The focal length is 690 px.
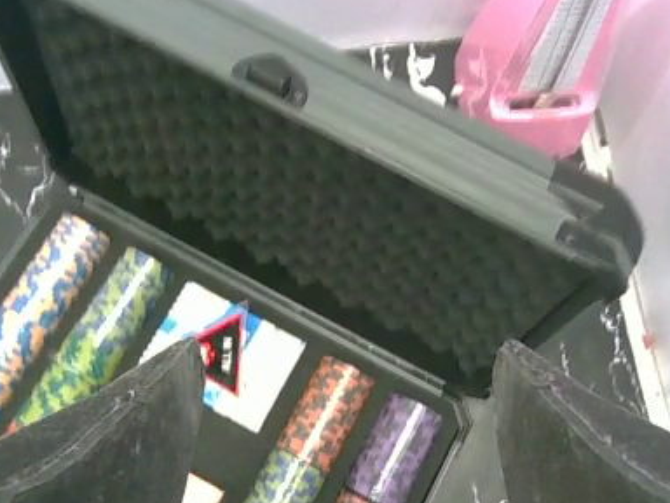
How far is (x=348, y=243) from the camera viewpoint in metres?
0.407

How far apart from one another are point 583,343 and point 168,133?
34.1 cm

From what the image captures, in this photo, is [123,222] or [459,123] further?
[123,222]

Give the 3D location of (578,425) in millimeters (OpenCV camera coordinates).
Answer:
(34, 24, 94)

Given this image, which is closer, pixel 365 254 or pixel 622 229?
pixel 622 229

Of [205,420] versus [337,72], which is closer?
[337,72]

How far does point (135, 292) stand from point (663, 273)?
0.392m

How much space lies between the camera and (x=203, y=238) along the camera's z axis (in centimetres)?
47.4

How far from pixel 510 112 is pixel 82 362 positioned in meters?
0.344

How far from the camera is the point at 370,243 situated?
39.2 cm

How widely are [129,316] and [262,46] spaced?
23.3cm

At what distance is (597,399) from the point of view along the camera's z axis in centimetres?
10.6

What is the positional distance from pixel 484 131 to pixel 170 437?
204 millimetres

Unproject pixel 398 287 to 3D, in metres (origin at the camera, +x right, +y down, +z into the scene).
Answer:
(0.039, 0.022, 0.416)

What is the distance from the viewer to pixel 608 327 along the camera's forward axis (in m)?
0.524

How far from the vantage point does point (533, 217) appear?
0.269m

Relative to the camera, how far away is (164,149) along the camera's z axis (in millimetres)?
418

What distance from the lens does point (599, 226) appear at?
26.9cm

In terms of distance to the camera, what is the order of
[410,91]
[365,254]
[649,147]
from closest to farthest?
1. [410,91]
2. [365,254]
3. [649,147]

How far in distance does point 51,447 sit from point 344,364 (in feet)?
1.187

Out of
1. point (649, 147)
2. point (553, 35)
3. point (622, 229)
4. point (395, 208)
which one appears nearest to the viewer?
point (622, 229)

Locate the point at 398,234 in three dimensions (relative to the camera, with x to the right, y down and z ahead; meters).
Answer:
(0.034, -0.009, 0.367)

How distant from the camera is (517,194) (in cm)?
27.2
